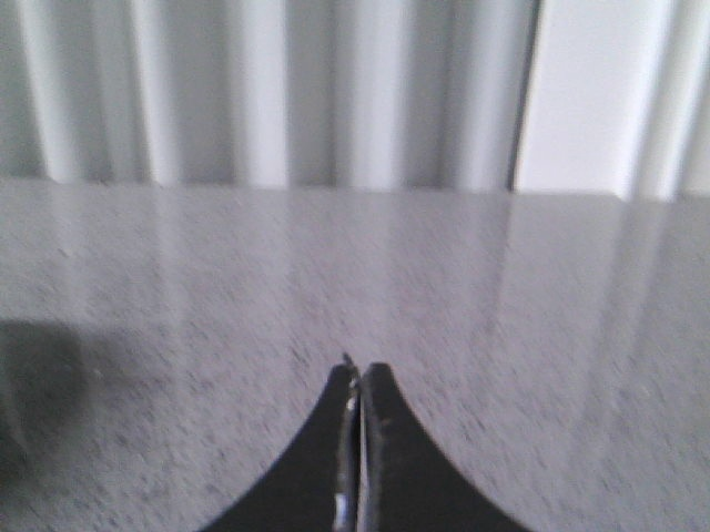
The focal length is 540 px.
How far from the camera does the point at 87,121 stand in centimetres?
66.6

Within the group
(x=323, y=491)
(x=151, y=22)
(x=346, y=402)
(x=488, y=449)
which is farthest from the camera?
(x=151, y=22)

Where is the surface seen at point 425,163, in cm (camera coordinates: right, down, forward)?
(8.1, -11.1, 66.2)

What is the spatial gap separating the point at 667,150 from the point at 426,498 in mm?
662

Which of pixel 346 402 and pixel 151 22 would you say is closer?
pixel 346 402

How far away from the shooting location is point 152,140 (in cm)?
66.0

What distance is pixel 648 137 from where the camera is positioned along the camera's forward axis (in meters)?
0.613

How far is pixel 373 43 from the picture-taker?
60.6 cm

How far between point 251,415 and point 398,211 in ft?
1.158

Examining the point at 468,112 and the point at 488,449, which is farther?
the point at 468,112

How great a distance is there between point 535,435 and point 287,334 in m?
0.154

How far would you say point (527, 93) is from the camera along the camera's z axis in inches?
24.43

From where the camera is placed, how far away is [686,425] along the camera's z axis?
25.9cm

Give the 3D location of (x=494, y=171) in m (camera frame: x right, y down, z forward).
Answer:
(0.162, -0.100, 0.654)

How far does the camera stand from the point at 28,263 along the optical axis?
433 mm

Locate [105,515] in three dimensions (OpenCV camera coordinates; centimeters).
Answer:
(-9.5, 9.8, 20.6)

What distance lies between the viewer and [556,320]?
0.353 m

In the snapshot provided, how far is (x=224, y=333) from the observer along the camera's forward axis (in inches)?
13.17

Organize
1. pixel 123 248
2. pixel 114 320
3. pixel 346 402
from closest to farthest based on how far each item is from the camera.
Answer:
pixel 346 402 < pixel 114 320 < pixel 123 248

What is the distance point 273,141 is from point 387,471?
2.011 feet

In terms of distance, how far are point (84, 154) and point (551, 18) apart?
1.866 feet

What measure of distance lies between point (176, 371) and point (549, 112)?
0.505 meters
